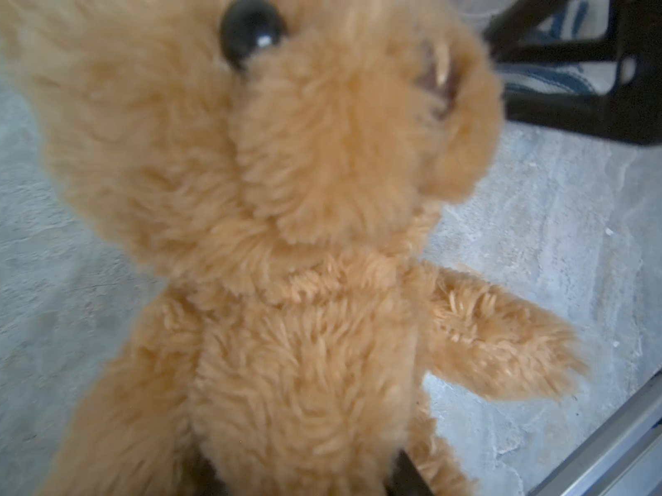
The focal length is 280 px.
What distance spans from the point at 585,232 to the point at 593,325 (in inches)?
2.71

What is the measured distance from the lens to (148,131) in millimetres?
61

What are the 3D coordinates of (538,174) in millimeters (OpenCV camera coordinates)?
(167, -55, 241)

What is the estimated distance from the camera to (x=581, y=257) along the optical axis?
235mm

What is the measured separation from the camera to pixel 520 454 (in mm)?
196

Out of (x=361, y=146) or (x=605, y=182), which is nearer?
(x=361, y=146)

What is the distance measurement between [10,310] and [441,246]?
28.0 cm

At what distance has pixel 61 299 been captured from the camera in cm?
15.5

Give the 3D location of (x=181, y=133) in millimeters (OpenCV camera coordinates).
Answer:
(-33, -23, 60)

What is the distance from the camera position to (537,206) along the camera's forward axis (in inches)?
9.26

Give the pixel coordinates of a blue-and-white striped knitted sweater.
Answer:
(547, 82)

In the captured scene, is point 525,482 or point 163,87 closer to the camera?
point 163,87

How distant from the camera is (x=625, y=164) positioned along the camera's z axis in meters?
0.260

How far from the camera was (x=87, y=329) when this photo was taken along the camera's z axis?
155 mm

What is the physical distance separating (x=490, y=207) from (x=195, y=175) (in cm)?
22.6

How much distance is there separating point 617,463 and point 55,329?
1.269 feet

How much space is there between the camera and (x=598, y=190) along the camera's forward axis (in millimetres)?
250

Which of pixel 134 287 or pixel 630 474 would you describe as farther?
pixel 630 474
